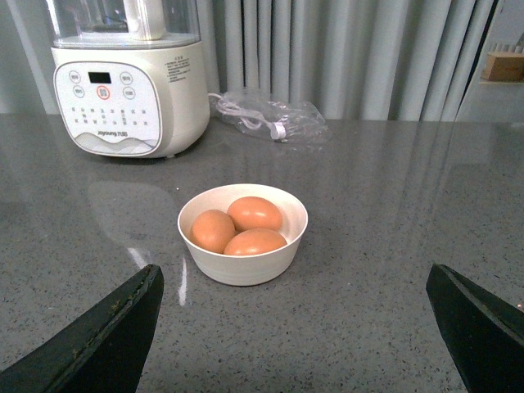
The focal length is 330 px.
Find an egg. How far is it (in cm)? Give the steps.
Position in the image: (251, 241)
Opposite edges: (227, 245), (283, 238)
Size in pixels = √((283 − 227)² + (245 − 238)²) = 56 px
Actual size ≈ 5.0 cm
Distance from the camera = focal length × actual size / size in pixels = 330 × 5.0 / 56 = 29.5 cm
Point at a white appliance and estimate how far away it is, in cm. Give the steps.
Position in the image: (132, 90)
Opposite edges: (54, 83), (204, 69)
Size in pixels = √((204 − 54)² + (83 − 69)²) = 151 px
Actual size ≈ 21.4 cm
Distance from the camera = focal length × actual size / size in pixels = 330 × 21.4 / 151 = 46.8 cm
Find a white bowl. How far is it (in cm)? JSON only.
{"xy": [228, 269], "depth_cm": 26.7}
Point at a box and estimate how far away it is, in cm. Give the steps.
Position in the image: (504, 65)
Opposite edges: (502, 52), (502, 80)
Size in pixels = 80 − 52 = 28 px
Actual size ≈ 6.0 cm
Distance from the camera = focal length × actual size / size in pixels = 330 × 6.0 / 28 = 70.7 cm
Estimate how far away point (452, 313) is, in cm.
8.9
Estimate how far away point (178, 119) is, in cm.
47.8
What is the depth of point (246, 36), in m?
0.635
